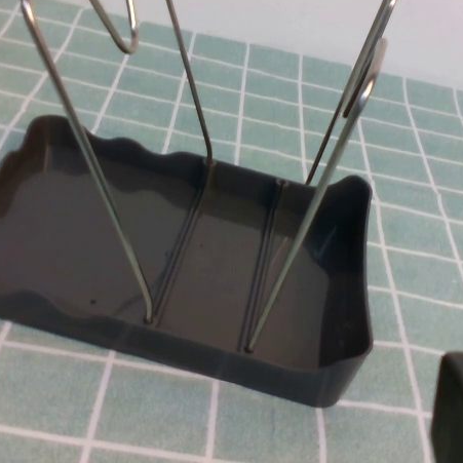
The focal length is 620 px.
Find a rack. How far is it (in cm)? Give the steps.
Position in the image: (63, 238)
Edge pixels: (2, 161), (369, 191)
Size in the image = sqrt((369 - 2)^2 + (191 - 161)^2) = 368 px
Actual size ≈ 22.2 cm
Distance = focal length * actual size / size in the image = 620 * 22.2 / 368 = 37.4 cm
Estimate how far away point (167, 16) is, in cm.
60.3
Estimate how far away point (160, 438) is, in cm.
28.0
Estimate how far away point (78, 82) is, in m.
0.489
